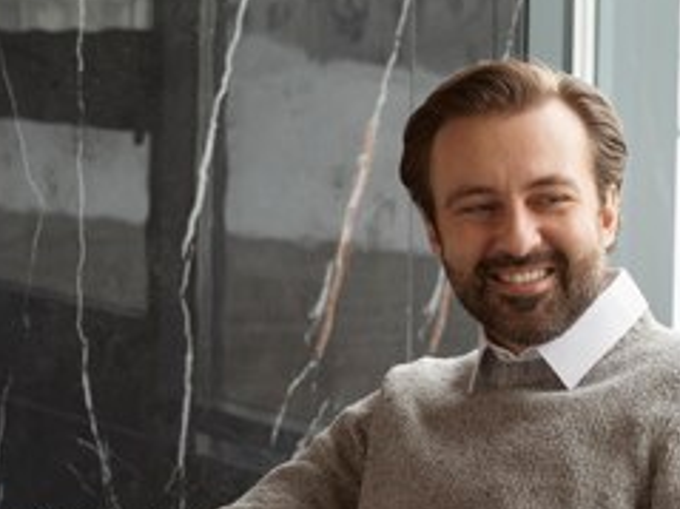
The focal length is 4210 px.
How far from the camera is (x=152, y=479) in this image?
7.28 meters

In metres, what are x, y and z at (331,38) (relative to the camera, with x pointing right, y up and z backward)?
(-0.01, 0.38, -7.38)

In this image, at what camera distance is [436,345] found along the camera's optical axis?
7.65 meters

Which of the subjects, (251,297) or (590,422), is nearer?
(590,422)

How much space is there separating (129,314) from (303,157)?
0.44 meters

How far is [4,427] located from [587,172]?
2.13 metres

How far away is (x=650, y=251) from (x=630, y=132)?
220 mm

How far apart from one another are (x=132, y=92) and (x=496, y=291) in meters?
2.15

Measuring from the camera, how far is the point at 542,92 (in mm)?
5193

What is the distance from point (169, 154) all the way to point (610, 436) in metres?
2.43

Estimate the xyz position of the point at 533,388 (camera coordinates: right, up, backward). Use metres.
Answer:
(0.23, -0.16, -5.05)

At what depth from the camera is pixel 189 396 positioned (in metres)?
7.28

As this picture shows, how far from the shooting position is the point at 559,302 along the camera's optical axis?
5053 mm

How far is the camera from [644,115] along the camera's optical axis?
7.52 meters

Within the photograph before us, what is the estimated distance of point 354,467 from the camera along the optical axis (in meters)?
5.26

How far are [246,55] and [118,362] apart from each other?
1.88ft

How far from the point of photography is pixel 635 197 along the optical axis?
297 inches

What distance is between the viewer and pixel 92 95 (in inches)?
279

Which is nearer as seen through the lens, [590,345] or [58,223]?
[590,345]

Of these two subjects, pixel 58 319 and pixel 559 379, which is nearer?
pixel 559 379

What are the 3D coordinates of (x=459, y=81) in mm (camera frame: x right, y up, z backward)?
(149, 216, -5246)
